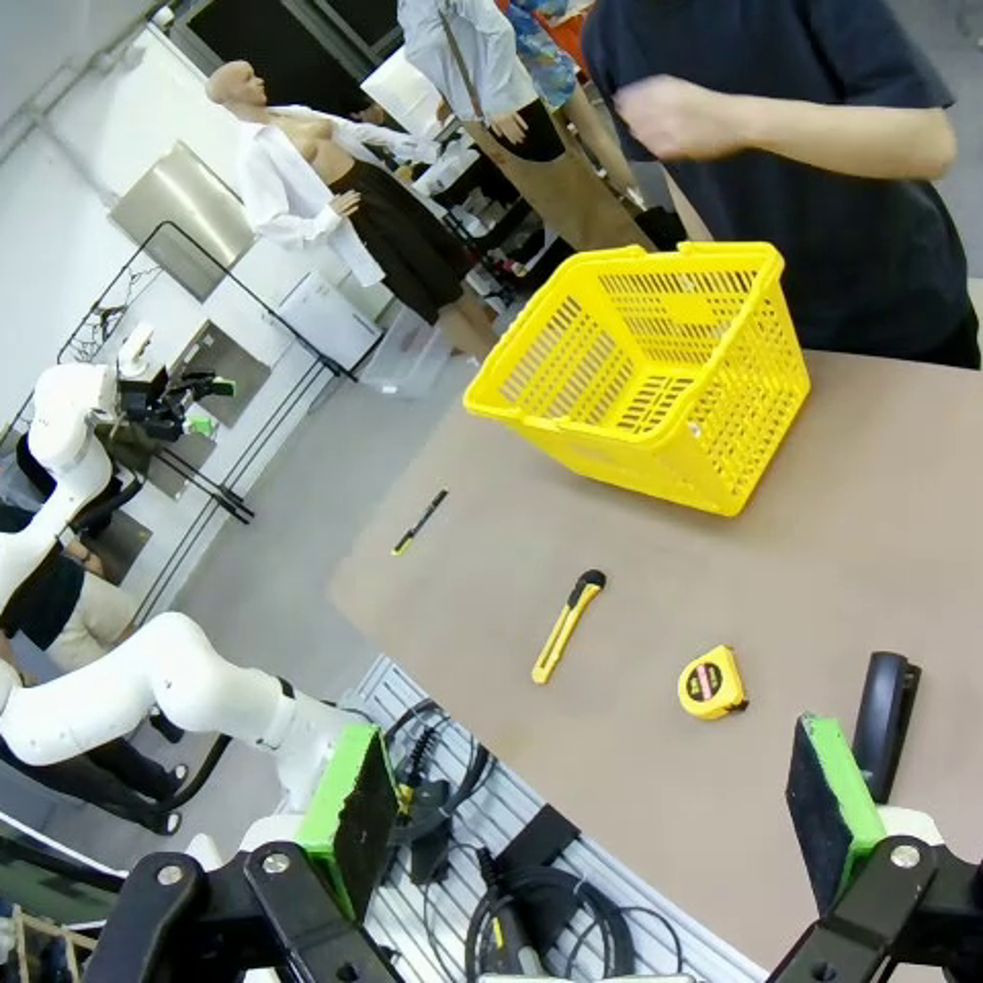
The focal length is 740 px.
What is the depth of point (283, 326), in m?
4.269
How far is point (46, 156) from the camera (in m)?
3.142
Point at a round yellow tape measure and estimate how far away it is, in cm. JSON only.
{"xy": [711, 691], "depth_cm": 66.1}
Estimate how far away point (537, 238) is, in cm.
335.6
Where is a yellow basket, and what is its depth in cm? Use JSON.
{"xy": [652, 369], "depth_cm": 99.6}
